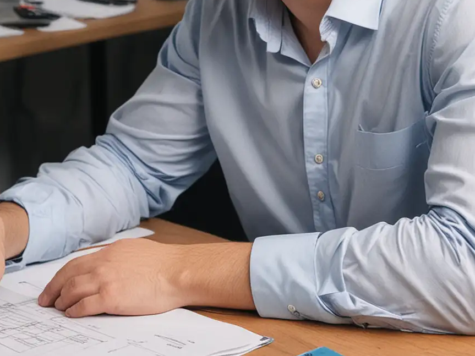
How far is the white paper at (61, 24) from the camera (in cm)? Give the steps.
Opposite edges: (37, 29), (86, 24)
Actual size: about 10.7 cm
Apparent size = sqrt((86 - 37)^2 + (29 - 24)^2) = 49 px
Focal length: about 1180 px
Distance from the camera = focal length * actual size / apparent size = 1180 * 10.7 / 49 = 257.7 cm
